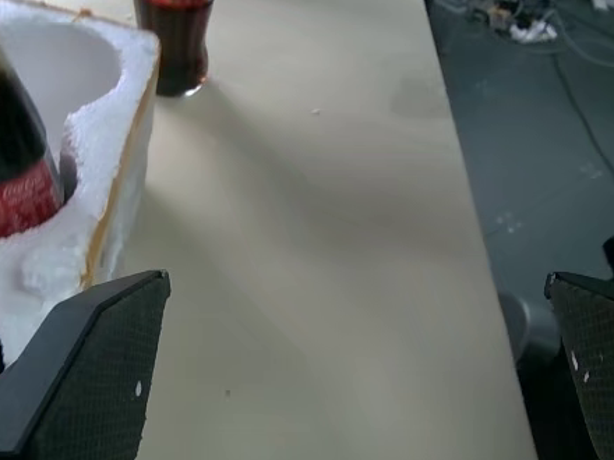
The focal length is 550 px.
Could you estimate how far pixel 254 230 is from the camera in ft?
1.132

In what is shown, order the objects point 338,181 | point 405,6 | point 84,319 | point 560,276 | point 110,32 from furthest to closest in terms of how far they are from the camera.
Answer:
point 405,6 > point 338,181 > point 110,32 > point 560,276 > point 84,319

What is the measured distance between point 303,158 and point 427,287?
0.130 m

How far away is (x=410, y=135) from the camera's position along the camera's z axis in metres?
0.452

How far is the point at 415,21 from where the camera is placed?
1.951ft

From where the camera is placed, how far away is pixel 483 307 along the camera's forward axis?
0.348m

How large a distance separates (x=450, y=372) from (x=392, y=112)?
0.239 metres

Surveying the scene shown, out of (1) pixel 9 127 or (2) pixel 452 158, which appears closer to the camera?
(1) pixel 9 127

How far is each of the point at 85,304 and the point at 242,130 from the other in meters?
0.337

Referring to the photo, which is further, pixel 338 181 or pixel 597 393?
pixel 338 181

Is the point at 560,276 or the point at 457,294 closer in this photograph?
the point at 560,276

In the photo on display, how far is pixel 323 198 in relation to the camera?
379 mm

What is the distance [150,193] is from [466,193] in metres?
0.232

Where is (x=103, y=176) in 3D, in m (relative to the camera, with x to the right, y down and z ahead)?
(-0.084, -0.022, 0.227)

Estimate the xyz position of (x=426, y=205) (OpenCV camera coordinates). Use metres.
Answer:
(0.086, -0.017, 0.399)

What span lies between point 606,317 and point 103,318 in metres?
0.074

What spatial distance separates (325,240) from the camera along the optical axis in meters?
0.354

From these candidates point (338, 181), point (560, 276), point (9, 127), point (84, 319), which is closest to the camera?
point (84, 319)

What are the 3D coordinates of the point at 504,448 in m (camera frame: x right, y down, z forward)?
(0.106, 0.117, 0.289)

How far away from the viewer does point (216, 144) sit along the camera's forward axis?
1.275ft

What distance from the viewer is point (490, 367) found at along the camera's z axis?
32.0 centimetres

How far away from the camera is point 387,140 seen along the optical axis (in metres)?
0.440

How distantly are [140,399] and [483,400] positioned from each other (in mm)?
262
